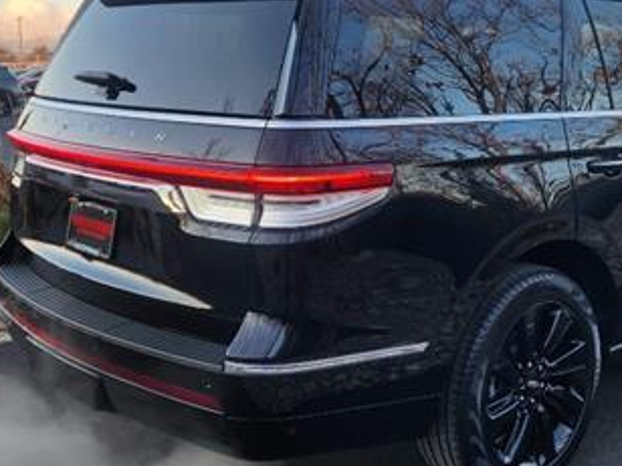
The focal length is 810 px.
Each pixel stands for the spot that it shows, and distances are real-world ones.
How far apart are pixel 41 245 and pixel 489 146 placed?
1.61 m

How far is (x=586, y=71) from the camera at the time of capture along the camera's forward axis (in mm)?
3016

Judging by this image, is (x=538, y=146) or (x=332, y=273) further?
(x=538, y=146)

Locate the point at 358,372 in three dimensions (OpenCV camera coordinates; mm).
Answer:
(141, 396, 2382)

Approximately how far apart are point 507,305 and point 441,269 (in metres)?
0.36

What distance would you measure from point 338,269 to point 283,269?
6.1 inches

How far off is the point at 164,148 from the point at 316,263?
575mm

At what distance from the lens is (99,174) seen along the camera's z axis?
2.63 meters

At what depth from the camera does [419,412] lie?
2.55m

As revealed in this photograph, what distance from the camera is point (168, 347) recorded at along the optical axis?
7.95 feet

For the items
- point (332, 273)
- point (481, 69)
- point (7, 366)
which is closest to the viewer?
point (332, 273)

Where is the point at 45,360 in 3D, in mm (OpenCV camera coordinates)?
(-880, 419, 2949)

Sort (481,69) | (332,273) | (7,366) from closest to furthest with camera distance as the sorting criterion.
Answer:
(332,273)
(481,69)
(7,366)

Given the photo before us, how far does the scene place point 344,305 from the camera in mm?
2297

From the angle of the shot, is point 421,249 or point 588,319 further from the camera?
point 588,319

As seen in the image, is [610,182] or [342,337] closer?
[342,337]

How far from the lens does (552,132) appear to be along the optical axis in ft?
9.15

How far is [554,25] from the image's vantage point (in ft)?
9.69

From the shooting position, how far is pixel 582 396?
3.04m

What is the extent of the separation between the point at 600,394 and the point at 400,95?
83.7 inches

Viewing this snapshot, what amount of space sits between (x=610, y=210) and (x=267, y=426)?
60.9 inches

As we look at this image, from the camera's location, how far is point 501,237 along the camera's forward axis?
2.59 metres

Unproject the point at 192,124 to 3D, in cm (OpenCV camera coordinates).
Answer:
(-33, -32, 238)
